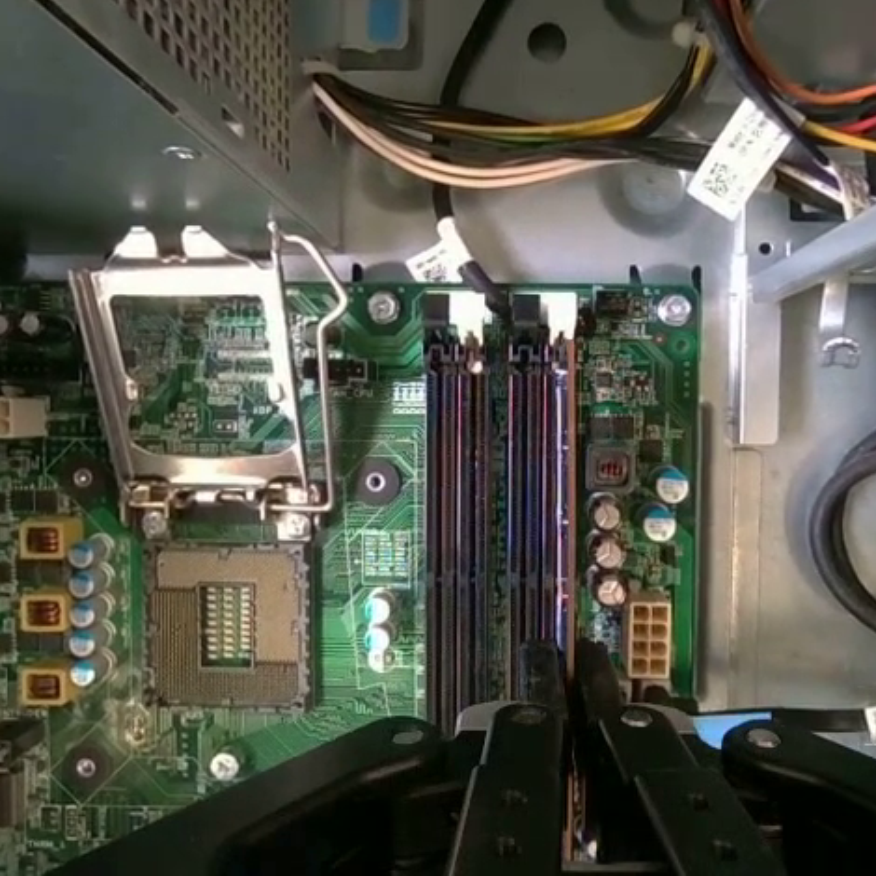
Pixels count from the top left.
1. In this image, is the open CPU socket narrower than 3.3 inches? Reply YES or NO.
YES
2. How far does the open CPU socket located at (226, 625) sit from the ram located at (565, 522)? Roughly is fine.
Approximately 4 inches
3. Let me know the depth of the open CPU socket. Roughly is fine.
Approximately 7 inches
